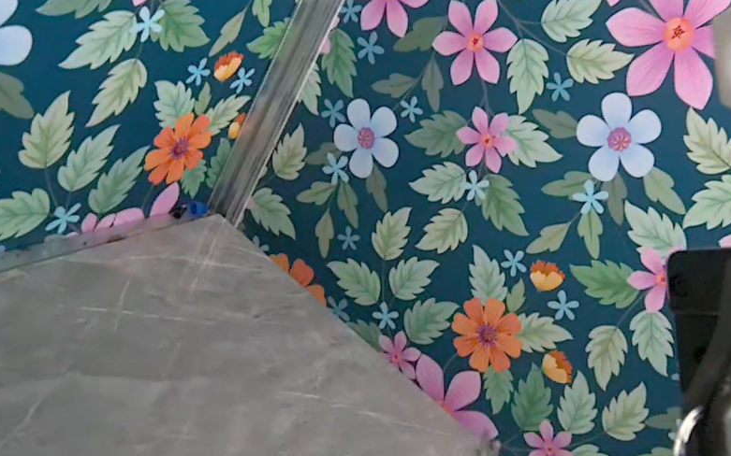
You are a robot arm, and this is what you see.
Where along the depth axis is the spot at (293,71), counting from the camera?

79.0 centimetres.

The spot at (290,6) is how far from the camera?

74.9 centimetres.

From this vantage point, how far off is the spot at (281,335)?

69.4 centimetres.

